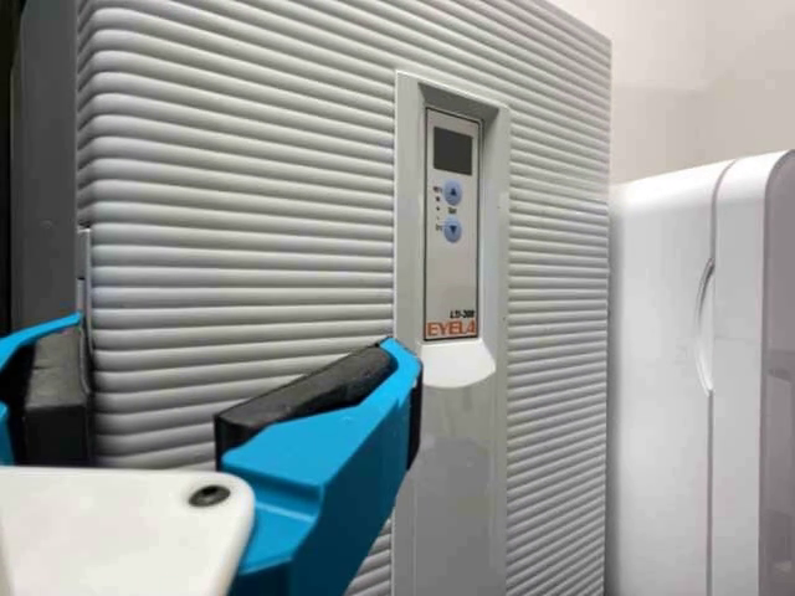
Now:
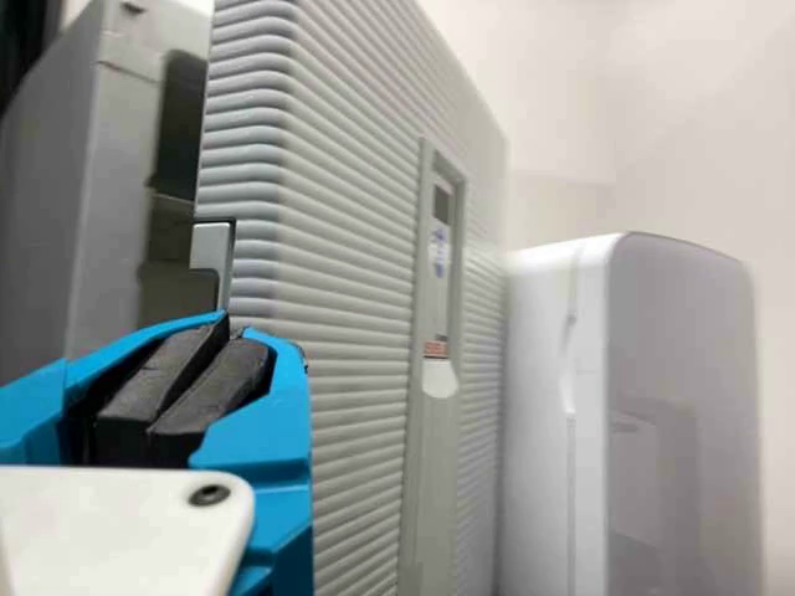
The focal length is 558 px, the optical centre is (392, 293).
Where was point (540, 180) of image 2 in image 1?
[649, 123]
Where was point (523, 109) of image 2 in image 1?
[624, 38]
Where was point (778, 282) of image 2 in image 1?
out of view
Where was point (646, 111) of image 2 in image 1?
[781, 27]
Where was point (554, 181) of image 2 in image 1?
[665, 123]
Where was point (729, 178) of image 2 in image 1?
out of view
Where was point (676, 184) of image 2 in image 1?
out of view
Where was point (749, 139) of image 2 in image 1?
out of view
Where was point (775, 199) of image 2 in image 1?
out of view
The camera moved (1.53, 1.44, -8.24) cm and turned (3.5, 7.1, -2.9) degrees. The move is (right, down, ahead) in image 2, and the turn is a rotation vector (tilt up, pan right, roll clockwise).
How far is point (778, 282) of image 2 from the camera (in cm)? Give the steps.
In image 1: out of view, so can't triangulate
Estimated depth ≈ 59.3 cm
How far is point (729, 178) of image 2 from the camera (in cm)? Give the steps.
In image 1: out of view, so can't triangulate
Estimated depth ≈ 64.3 cm
